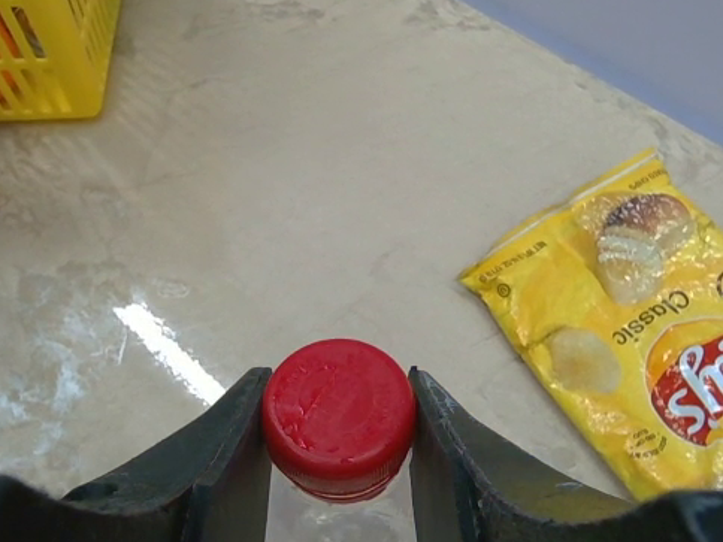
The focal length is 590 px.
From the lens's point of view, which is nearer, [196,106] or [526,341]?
[526,341]

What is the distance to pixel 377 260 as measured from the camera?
40.5 cm

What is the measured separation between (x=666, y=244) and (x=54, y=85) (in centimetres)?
43.4

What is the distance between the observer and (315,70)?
19.60 inches

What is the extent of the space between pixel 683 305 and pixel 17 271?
43.6cm

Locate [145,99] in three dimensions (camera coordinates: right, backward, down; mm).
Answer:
(-173, -475, -137)

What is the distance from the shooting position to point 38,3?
359mm

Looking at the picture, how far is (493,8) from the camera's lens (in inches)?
21.31

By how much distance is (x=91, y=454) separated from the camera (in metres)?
0.33

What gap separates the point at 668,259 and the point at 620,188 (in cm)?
5.8

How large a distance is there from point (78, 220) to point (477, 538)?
0.41m

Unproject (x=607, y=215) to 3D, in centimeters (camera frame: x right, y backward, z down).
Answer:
(16.6, -40.3, -3.7)

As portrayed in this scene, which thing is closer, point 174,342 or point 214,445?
point 214,445

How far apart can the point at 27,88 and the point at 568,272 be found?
1.296ft

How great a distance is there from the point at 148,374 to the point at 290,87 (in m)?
0.26

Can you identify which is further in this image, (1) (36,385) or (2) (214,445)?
(1) (36,385)

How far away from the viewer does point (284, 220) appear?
1.378ft

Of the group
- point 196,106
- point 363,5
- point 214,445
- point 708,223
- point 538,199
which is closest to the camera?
point 214,445

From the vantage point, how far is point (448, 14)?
0.54 meters

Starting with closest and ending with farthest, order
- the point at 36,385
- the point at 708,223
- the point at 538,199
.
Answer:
the point at 36,385, the point at 708,223, the point at 538,199

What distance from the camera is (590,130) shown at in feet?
1.56

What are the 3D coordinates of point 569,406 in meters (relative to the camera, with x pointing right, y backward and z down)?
(0.123, -0.343, 0.080)

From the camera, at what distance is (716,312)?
1.179 ft
